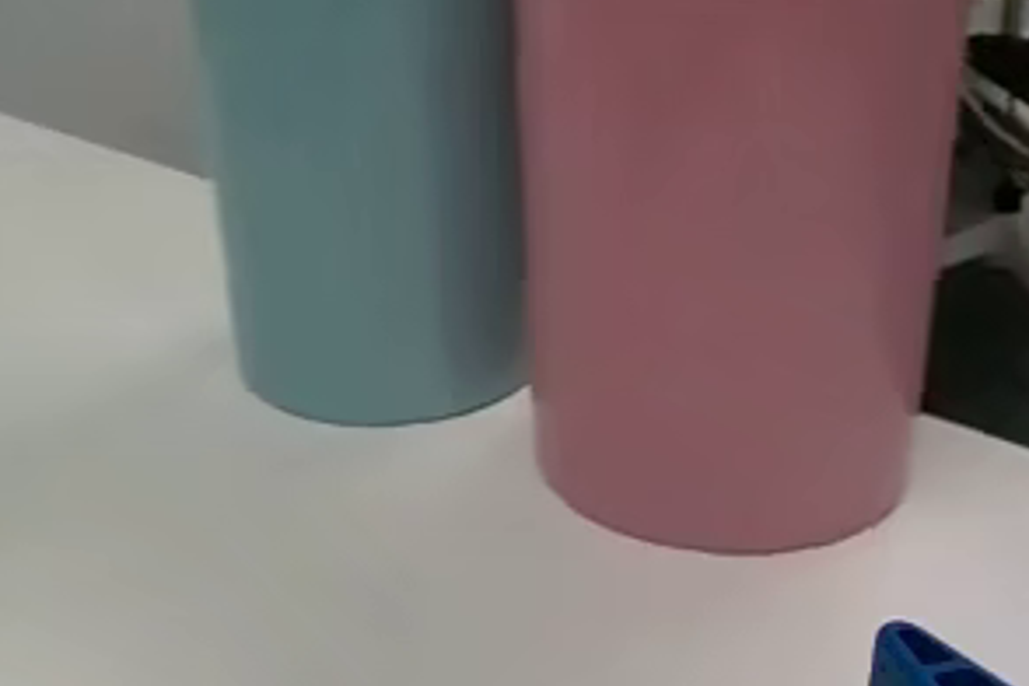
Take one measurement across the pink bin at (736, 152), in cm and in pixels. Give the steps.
True size ≈ 14.3 cm
Edge pixels: (526, 210), (943, 210)
Size in pixels = 943 − 526 = 417 px
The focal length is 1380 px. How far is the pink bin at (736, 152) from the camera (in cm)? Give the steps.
Depth = focal length × true size ÷ size in pixels = 1380 × 14.3 ÷ 417 = 47.3 cm
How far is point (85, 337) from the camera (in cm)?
70.7
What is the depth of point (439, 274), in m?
0.58
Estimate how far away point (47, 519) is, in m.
0.55
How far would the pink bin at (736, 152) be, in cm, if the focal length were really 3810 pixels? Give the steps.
Depth = focal length × true size ÷ size in pixels = 3810 × 14.3 ÷ 417 = 130.7 cm
